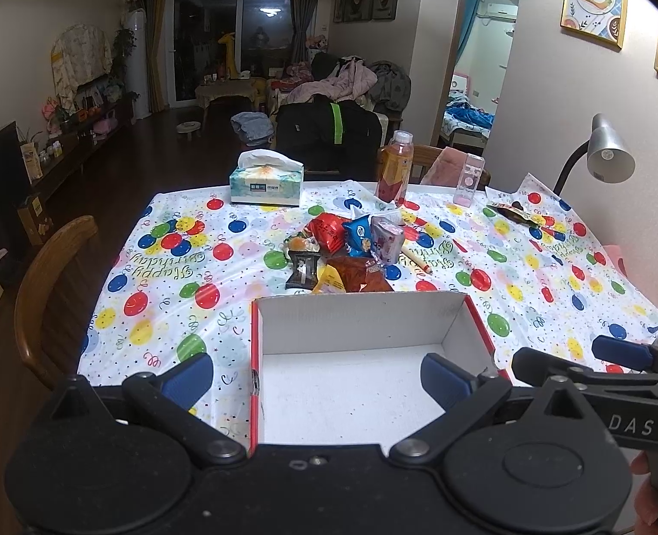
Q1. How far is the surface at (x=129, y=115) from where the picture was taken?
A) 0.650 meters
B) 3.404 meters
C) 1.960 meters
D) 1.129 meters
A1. B

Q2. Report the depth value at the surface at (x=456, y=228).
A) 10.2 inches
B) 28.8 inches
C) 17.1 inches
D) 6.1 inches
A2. B

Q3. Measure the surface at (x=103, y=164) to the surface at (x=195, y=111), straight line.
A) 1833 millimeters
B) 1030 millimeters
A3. A

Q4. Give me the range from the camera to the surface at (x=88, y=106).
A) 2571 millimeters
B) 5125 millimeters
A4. A

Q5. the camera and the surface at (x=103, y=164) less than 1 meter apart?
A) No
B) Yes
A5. A

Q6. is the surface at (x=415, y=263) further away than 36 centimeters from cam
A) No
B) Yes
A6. B

